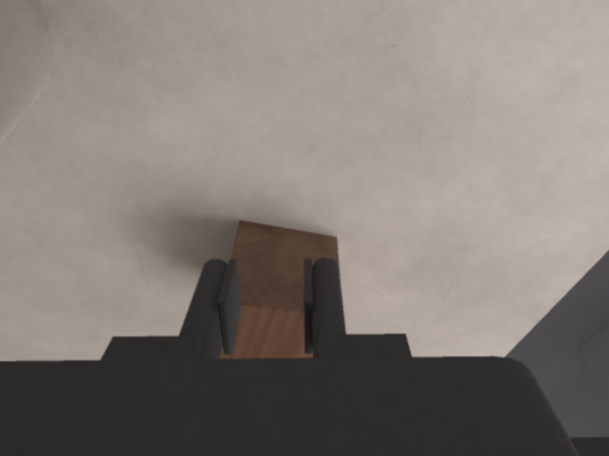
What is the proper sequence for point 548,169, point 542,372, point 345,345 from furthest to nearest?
point 542,372
point 548,169
point 345,345

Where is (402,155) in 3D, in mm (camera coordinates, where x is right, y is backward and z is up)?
(40, -188, 30)

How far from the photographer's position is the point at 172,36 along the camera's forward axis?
0.154m

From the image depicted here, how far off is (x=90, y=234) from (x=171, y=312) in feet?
0.224

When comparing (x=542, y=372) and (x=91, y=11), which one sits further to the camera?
(x=542, y=372)

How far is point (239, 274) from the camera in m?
0.190

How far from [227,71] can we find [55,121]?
7.0 cm

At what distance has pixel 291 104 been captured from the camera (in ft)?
0.563

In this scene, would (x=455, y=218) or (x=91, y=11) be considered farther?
(x=455, y=218)

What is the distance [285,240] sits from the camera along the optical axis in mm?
210

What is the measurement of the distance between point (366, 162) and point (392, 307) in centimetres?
10.4

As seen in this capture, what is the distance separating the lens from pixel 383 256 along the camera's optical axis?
0.758 ft

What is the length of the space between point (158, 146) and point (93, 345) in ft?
0.541

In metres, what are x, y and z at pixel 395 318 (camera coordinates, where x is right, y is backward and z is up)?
(0.053, -0.270, -0.053)

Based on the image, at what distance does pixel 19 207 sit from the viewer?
20.8 cm

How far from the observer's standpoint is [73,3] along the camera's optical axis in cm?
14.7

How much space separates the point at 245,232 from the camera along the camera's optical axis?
208 mm

